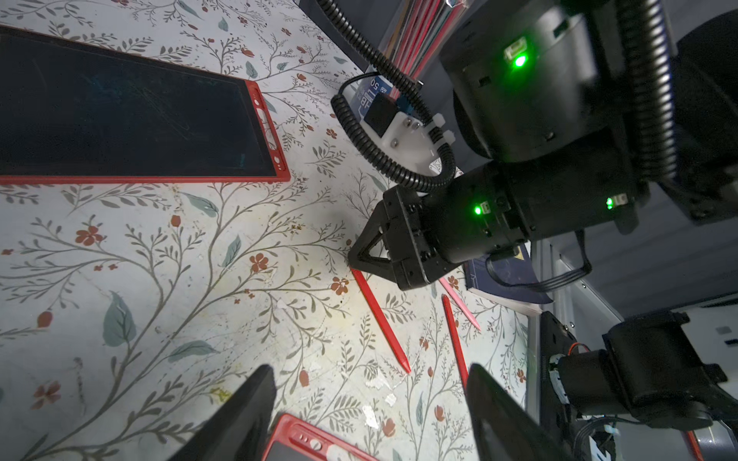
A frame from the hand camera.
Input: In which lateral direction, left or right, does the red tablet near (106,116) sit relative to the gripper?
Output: left
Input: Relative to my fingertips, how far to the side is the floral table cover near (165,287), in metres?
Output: 0.140 m left
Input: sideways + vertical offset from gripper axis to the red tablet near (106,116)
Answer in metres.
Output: 0.212 m left; 0.071 m up
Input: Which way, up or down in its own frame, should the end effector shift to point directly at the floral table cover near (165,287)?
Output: down
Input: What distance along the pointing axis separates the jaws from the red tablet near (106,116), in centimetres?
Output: 16.3 cm
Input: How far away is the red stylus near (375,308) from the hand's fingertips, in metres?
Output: 0.160 m
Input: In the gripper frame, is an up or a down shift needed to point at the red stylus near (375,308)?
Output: down
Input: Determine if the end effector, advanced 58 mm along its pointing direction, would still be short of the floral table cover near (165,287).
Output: yes
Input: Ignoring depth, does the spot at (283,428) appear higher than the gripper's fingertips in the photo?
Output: no
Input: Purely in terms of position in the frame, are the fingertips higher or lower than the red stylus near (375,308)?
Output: lower
